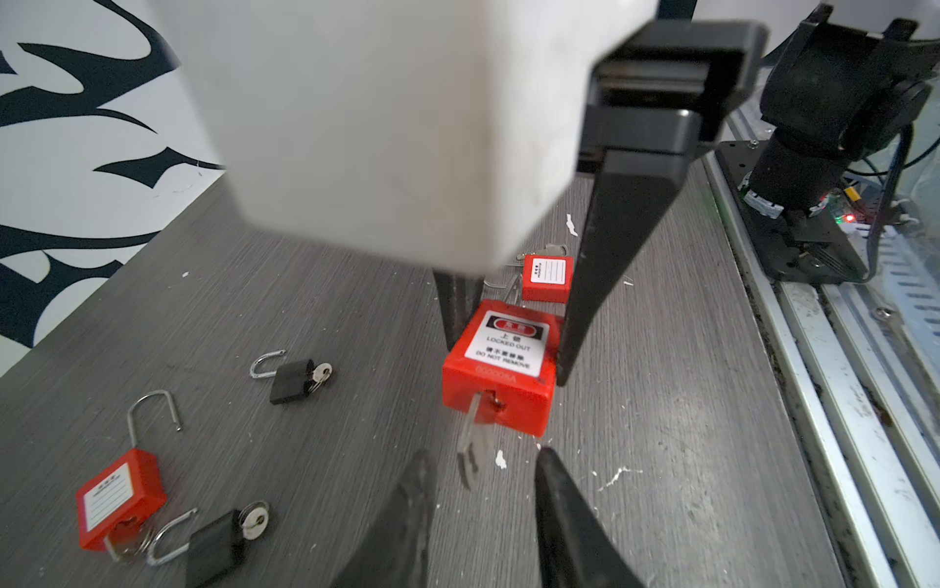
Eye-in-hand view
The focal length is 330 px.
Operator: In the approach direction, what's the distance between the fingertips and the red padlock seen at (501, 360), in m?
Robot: 0.030
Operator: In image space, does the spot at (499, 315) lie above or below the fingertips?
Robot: above
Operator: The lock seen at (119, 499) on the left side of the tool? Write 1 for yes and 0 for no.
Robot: 1
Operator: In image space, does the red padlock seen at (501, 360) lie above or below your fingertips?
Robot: above
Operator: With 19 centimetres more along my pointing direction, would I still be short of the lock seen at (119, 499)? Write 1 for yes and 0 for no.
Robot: 0
